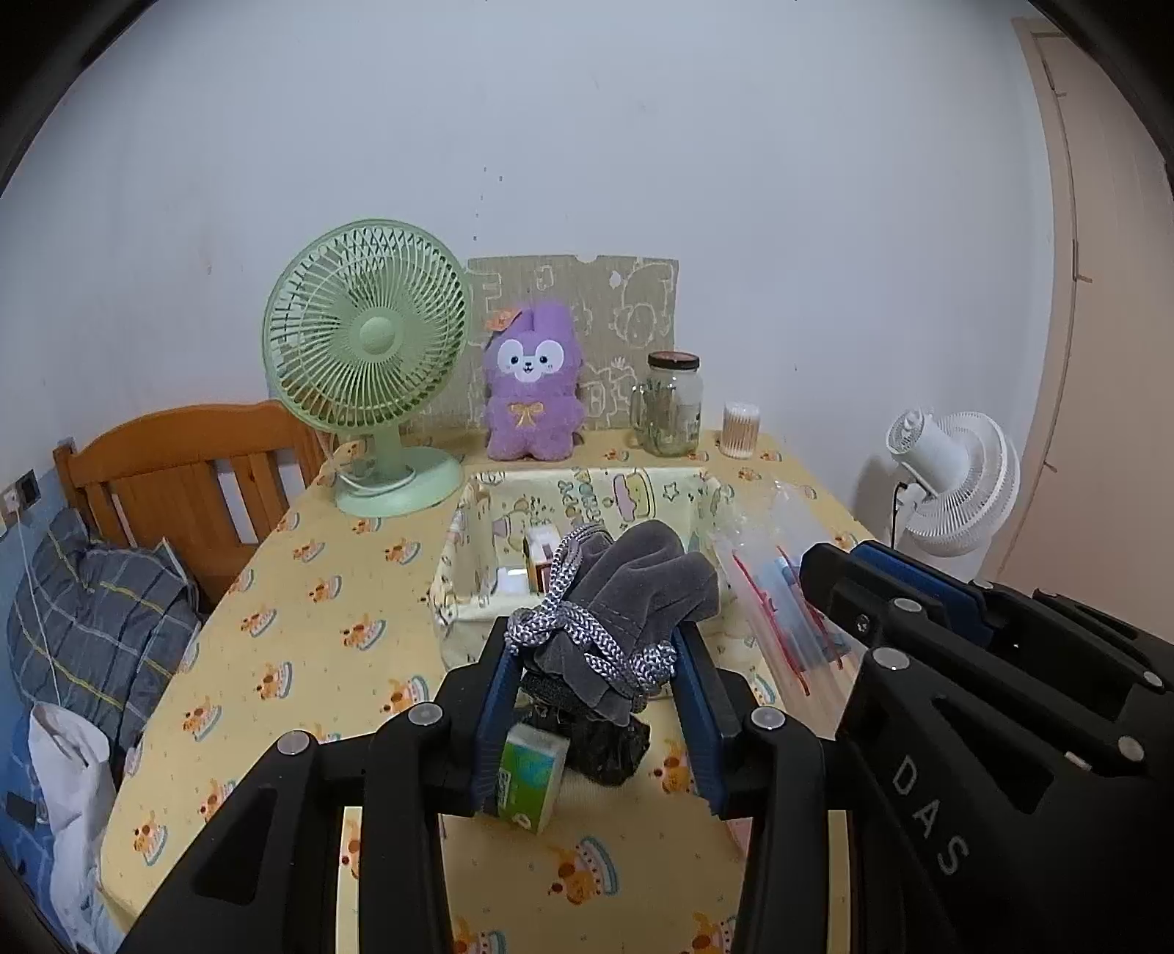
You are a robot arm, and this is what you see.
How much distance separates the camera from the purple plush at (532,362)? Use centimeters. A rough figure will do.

58 cm

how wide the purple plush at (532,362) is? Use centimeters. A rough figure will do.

12 cm

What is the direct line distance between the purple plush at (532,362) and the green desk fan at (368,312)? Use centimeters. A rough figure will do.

27 cm

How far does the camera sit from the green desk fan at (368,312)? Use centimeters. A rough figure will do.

35 cm

